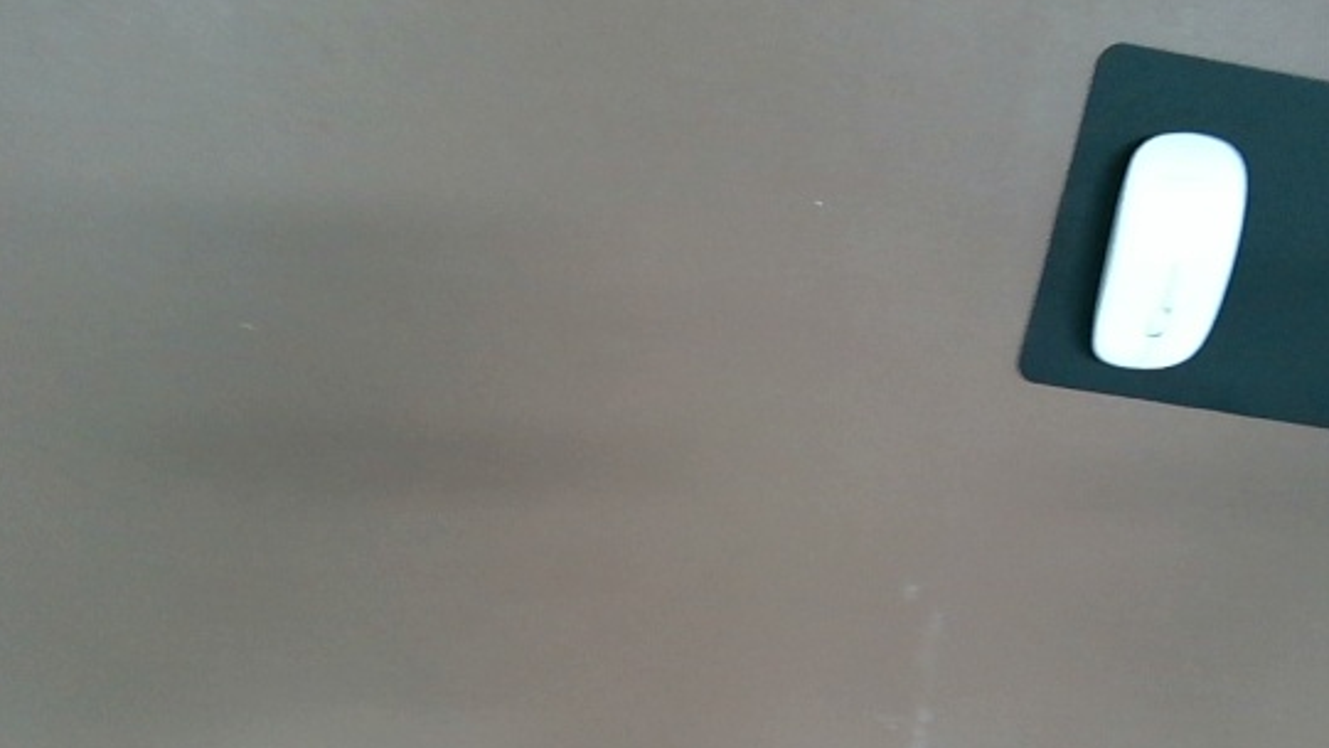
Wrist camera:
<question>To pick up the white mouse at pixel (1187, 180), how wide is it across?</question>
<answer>~6.1 centimeters</answer>
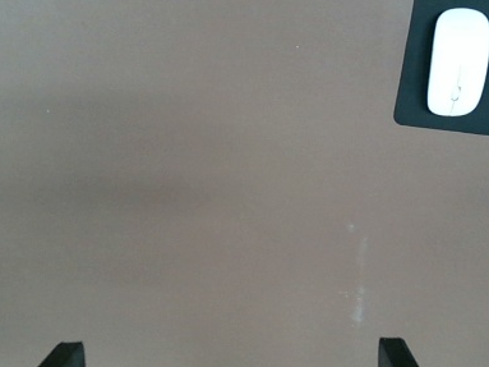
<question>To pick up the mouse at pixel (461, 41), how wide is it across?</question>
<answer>~5.6 centimeters</answer>
